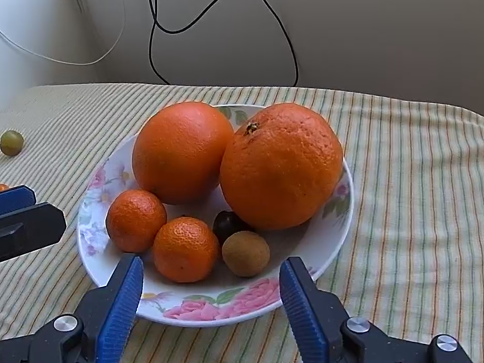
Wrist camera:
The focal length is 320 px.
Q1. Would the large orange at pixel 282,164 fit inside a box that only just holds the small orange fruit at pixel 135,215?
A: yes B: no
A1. B: no

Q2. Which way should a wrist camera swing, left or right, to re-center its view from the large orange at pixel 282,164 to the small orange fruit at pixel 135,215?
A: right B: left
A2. B: left

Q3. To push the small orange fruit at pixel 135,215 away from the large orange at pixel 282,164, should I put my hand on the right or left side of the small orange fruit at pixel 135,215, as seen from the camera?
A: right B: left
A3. A: right

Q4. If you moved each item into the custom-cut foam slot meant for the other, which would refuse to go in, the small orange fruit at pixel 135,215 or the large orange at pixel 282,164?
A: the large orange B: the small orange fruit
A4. A: the large orange

